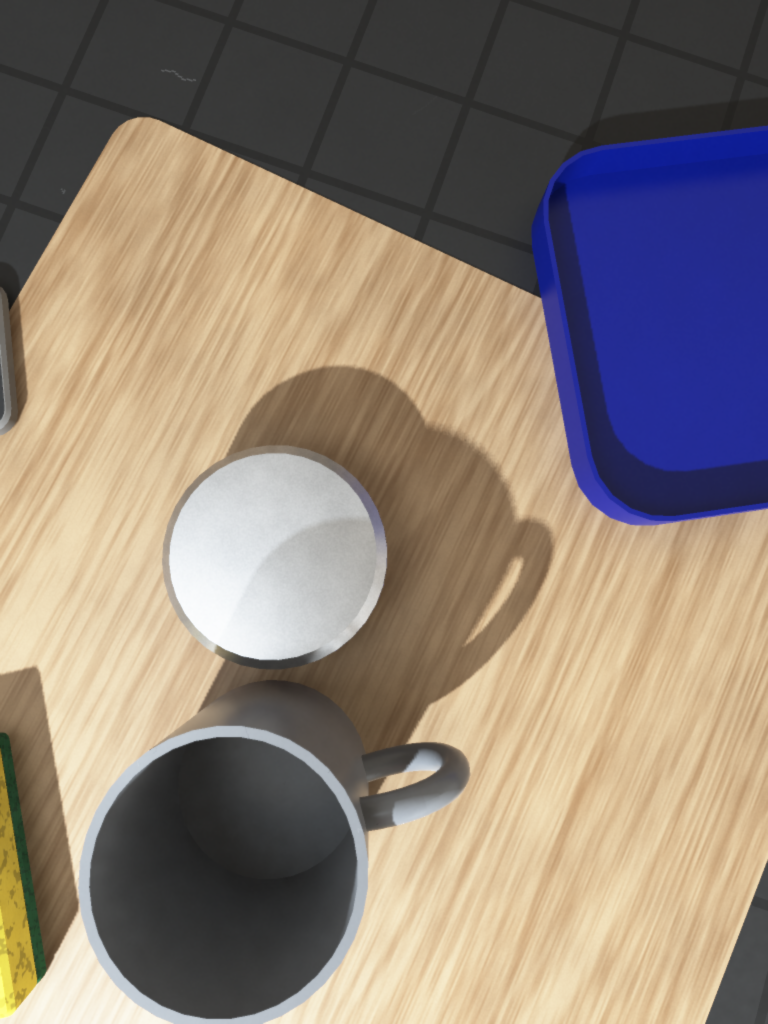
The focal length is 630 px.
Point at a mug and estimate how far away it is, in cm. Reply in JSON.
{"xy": [245, 853], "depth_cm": 25.0}
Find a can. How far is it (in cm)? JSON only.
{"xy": [274, 557], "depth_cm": 23.3}
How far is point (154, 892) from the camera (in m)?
0.206
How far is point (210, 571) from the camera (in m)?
0.232
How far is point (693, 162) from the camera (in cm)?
29.0
